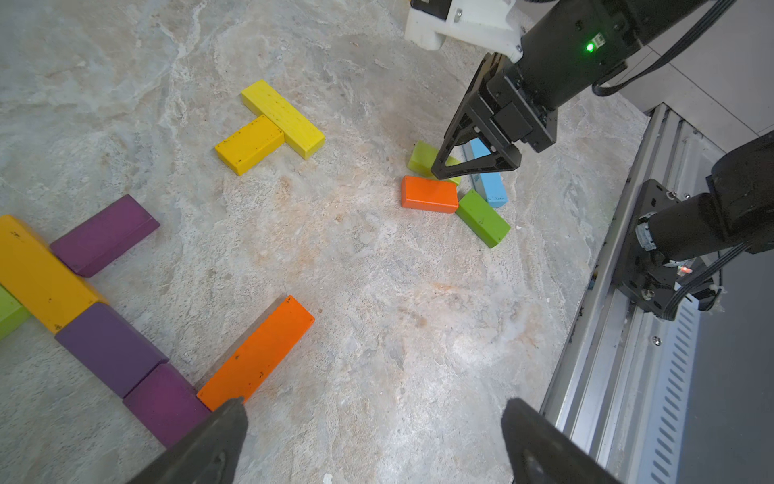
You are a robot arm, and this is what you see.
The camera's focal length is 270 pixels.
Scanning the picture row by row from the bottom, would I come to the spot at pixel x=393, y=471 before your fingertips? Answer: Yes.
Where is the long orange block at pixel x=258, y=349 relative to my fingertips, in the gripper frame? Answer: 0.086 m to the left, 0.060 m down, 0.085 m forward.
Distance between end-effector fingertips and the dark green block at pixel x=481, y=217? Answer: About 0.242 m.
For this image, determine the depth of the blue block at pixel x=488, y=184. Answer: About 0.308 m.
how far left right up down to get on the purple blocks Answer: 0.199 m to the left, 0.010 m up.
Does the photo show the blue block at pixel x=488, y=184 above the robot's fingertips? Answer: Yes.
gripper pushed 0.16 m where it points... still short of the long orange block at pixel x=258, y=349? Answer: No.
